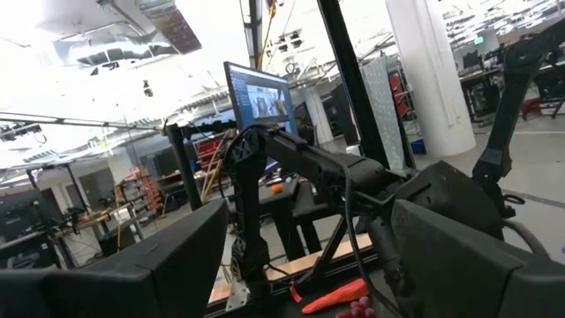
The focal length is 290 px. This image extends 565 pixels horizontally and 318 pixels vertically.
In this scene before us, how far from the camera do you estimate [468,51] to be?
4.362 m

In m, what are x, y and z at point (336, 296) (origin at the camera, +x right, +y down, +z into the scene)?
(0.105, 0.274, 0.578)

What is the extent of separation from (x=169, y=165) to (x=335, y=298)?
4.617 meters

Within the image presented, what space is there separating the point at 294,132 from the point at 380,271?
0.998 metres

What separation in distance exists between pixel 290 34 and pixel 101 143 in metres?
3.593

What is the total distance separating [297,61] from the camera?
16.524ft

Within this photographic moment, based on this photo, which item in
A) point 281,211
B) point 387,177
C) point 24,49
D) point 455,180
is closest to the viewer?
point 455,180

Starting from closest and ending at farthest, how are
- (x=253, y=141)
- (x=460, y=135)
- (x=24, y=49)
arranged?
1. (x=253, y=141)
2. (x=24, y=49)
3. (x=460, y=135)

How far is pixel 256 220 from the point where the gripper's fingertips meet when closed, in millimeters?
515

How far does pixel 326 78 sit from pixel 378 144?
469.4cm

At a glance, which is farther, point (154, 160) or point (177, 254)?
point (154, 160)

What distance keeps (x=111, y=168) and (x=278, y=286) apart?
4.682 meters

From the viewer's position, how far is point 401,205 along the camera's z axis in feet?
0.331

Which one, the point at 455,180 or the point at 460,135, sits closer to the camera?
the point at 455,180

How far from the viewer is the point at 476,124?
13.807 feet

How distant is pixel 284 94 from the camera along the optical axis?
1.503 meters

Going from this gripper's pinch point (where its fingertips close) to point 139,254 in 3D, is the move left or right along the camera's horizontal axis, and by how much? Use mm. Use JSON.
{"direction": "left", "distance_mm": 43}

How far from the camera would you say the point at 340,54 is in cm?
64.8

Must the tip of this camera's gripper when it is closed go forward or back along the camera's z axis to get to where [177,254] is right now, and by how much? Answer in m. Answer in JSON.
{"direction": "back", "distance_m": 0.043}

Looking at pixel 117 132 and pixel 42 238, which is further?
pixel 117 132

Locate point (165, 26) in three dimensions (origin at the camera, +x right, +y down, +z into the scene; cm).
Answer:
(-138.4, -156.9, 328.4)

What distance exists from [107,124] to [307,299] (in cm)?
489.2

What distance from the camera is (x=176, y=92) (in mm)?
4607

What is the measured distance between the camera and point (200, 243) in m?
0.079

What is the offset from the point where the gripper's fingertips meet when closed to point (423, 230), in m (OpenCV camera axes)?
(0.032, 0.002, -0.023)

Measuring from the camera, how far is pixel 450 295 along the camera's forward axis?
0.075 meters

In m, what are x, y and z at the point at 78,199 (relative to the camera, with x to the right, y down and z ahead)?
(-3.145, 0.572, 4.301)
